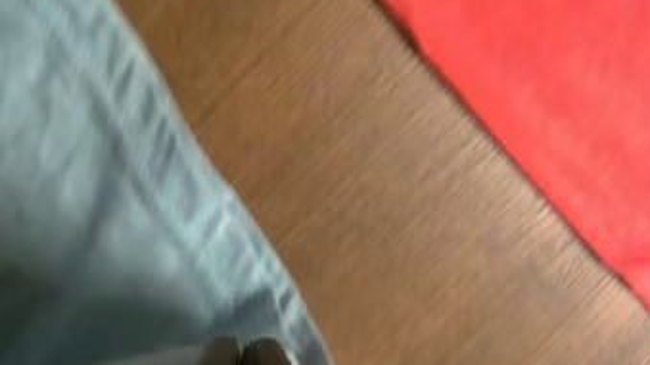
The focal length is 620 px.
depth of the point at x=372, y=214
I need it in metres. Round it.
The camera is 0.21 m from the point at x=372, y=214.
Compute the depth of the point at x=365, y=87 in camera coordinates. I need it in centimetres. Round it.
It's about 20 cm away.
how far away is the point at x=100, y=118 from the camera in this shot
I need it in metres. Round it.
Somewhere near 0.18 m.
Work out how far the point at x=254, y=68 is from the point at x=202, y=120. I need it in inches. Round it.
My estimate is 1 in.
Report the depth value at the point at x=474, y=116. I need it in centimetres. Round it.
The point at x=474, y=116 sits about 21 cm away.
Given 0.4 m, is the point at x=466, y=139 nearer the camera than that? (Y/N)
Y
